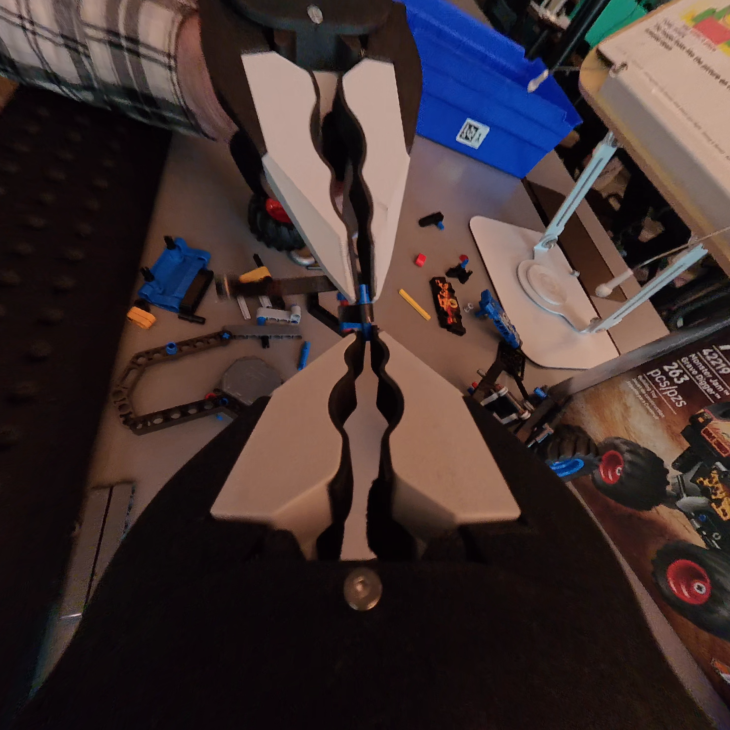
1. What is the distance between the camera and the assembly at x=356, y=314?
0.140 metres
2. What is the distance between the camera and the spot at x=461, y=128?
0.475 metres
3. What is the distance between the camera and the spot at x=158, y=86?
0.217 metres
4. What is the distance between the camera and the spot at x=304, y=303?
0.265 metres
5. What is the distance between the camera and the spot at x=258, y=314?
0.236 metres
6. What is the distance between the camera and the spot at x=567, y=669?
0.042 metres
